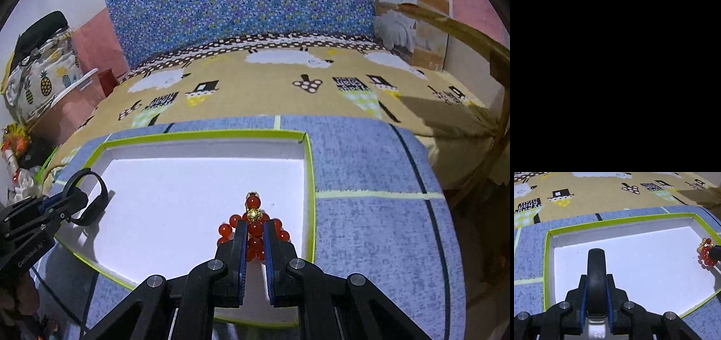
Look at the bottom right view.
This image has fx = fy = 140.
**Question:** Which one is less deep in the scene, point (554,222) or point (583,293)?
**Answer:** Point (583,293)

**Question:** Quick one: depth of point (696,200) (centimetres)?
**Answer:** 54.6 cm

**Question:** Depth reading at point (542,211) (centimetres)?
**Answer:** 36.6 cm

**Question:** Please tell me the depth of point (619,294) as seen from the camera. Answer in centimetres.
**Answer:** 9.0 cm

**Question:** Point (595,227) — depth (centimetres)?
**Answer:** 19.3 cm

